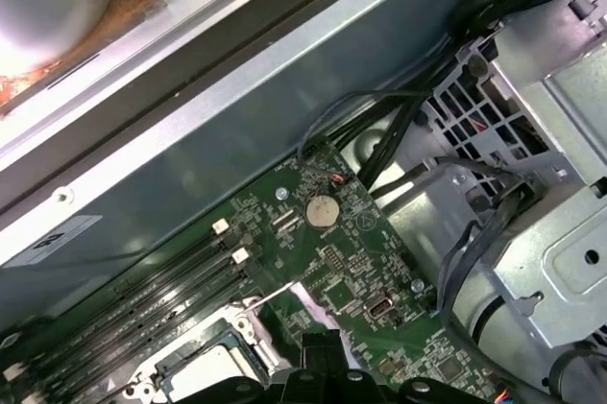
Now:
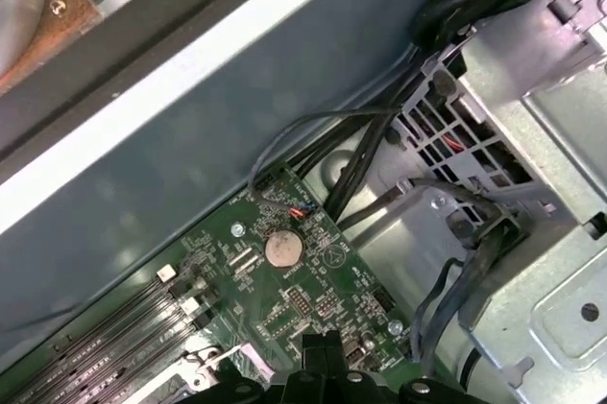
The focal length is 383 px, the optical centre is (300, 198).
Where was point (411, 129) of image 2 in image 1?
[440, 110]
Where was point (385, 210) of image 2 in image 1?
[411, 184]
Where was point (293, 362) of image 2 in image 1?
[326, 312]
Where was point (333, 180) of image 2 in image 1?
[366, 156]
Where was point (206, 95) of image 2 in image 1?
[324, 50]
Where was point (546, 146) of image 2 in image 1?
[562, 120]
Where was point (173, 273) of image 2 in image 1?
[226, 226]
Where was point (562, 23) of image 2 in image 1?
[580, 19]
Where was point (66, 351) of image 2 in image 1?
[125, 294]
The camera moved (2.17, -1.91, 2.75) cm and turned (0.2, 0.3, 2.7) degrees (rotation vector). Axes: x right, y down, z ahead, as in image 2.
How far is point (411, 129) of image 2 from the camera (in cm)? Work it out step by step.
Match in image 1: (440, 110)
Lens distortion: small
With the camera's turn undone = (440, 110) rotated by (-0.2, -0.3, -2.7) degrees = (433, 105)
Disparity in y = 105 - 129 = -24 px
Pixels from centre = 105 - 198 = -93 px
Depth = (focal length * move down - pixels from centre * move ahead) / disparity = (383 * (-1.91) - (-93) * 2.75) / (-24) = (-731.53 - (-255.75)) / (-24) = -475.78 / (-24) = 19.8 cm
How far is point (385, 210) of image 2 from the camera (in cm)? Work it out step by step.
Match in image 1: (411, 184)
Lens distortion: small
With the camera's turn undone = (411, 184) rotated by (-0.2, -0.3, -2.7) degrees = (408, 180)
Disparity in y = 180 - 210 = -30 px
Pixels from centre = 180 - 198 = -18 px
Depth = (focal length * move down - pixels from centre * move ahead) / disparity = (383 * (-1.91) - (-18) * 2.75) / (-30) = (-731.53 - (-49.5)) / (-30) = -682.03 / (-30) = 22.7 cm
